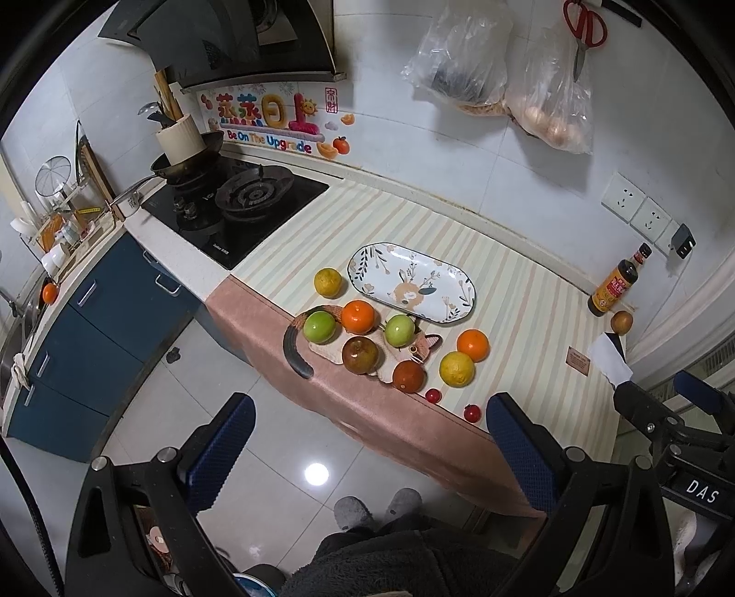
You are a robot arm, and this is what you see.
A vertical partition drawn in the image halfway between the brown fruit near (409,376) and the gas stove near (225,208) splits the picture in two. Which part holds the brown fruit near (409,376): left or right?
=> Right.
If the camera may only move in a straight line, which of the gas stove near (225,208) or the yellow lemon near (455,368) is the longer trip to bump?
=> The gas stove.
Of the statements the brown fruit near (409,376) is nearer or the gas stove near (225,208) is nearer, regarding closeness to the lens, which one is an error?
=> The gas stove is nearer.
